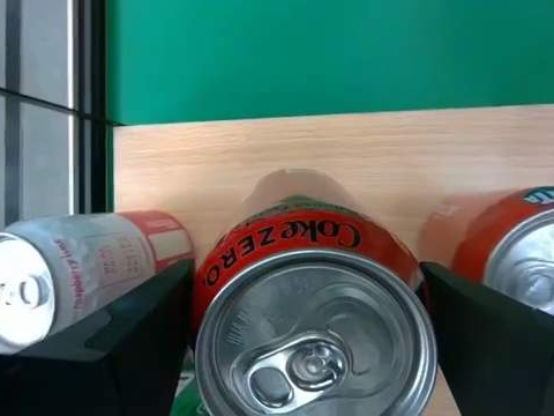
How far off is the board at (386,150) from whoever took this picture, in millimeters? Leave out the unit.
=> 233
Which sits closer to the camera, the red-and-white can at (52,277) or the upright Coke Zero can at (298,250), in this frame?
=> upright Coke Zero can
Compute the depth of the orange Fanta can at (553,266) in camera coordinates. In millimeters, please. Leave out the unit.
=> 108
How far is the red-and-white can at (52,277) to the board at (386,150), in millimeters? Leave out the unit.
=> 191
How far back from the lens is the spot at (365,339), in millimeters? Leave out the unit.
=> 78
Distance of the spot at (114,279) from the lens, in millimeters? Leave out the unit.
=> 183
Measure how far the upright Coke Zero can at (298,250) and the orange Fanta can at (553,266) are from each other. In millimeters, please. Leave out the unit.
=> 82
